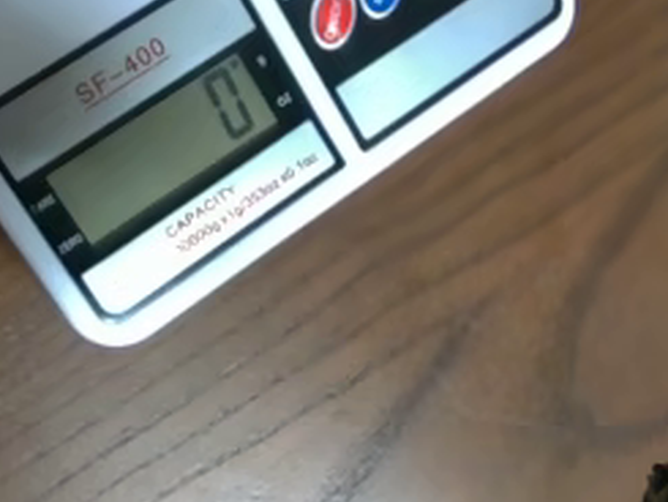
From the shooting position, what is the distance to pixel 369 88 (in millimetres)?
213

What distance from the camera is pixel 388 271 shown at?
234mm

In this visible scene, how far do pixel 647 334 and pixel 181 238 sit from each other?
139 mm

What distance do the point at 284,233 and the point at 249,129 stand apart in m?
0.026

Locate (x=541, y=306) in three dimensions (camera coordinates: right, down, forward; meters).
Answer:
(0.055, 0.015, 0.250)

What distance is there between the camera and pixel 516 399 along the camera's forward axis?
0.247 metres

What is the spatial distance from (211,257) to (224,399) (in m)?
0.039

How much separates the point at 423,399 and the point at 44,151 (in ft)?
0.384

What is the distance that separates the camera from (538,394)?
0.249 metres

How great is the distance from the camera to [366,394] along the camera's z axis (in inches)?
9.14

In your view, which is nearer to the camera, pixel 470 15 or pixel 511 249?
pixel 470 15

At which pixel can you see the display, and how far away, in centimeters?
(159, 151), 19.4 centimeters

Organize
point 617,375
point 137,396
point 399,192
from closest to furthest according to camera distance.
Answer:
point 137,396 < point 399,192 < point 617,375

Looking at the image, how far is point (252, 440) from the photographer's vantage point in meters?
0.221

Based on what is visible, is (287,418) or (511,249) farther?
(511,249)

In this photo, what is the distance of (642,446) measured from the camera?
0.261 m

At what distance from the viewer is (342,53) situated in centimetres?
21.0

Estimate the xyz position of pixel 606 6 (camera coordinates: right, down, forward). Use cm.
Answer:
(7.5, -6.9, 25.7)
